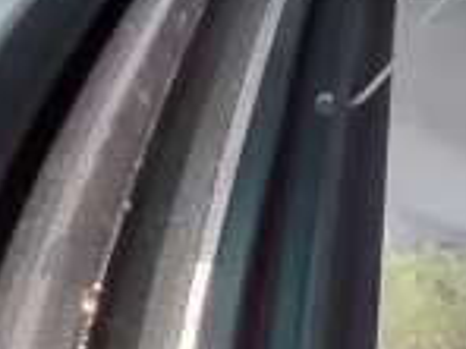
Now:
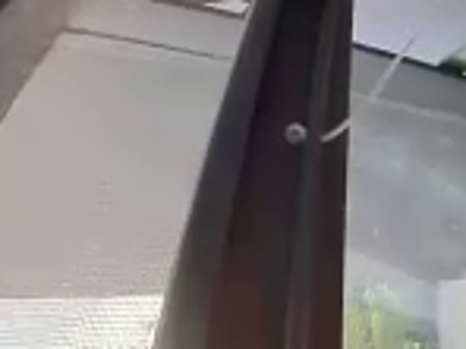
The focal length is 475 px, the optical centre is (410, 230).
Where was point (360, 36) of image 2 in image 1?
out of view
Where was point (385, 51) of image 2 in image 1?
out of view
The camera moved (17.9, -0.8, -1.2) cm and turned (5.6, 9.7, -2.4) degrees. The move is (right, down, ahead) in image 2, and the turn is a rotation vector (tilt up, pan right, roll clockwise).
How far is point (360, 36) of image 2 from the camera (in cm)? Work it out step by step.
Match in image 1: out of view, so can't triangulate
Depth ≈ 49.5 cm
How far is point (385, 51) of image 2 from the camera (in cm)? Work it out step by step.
Match in image 1: out of view, so can't triangulate
Depth ≈ 49.3 cm
